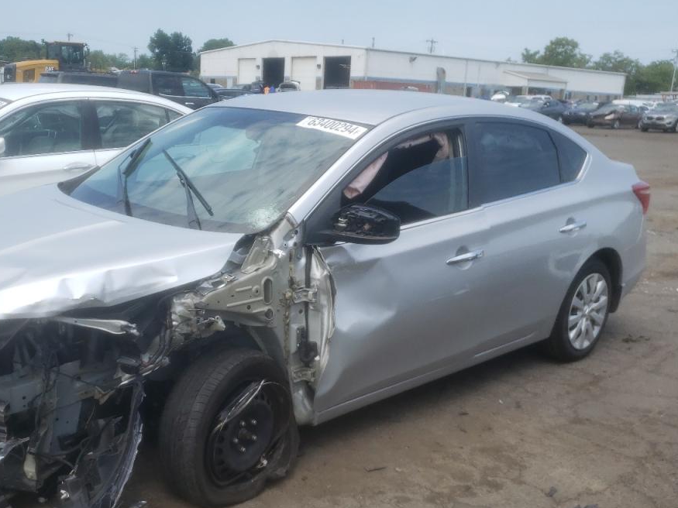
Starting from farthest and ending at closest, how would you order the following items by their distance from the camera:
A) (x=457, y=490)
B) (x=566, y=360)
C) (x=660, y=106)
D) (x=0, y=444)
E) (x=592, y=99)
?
(x=592, y=99) → (x=660, y=106) → (x=566, y=360) → (x=457, y=490) → (x=0, y=444)

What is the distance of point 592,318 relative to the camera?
5.40 m

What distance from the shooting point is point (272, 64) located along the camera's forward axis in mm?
48469

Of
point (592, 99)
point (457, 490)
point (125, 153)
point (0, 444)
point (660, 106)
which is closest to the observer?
point (0, 444)

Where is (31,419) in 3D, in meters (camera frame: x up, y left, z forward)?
(-0.62, 1.14, 2.86)

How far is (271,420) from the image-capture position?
3.48m

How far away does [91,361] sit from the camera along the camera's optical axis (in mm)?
3087

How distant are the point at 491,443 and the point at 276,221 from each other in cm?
177

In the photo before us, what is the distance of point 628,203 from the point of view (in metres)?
5.44

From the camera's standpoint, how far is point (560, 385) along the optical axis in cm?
508

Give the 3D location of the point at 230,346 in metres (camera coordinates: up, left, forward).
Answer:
(-0.40, 0.47, 3.38)

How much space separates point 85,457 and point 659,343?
4483mm

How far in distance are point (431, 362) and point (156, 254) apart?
168cm

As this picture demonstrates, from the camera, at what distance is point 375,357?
3.82 m

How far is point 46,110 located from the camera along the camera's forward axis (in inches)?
258

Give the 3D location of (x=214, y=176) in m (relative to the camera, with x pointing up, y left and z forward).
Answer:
(0.39, 0.63, 3.96)

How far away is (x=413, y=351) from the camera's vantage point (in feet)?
13.2

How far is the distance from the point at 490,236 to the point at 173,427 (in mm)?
2064

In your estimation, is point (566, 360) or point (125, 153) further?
point (566, 360)

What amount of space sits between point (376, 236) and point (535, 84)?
62.2m

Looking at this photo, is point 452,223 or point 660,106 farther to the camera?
point 660,106

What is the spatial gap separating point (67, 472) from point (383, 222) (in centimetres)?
168

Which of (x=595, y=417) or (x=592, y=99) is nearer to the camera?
(x=595, y=417)
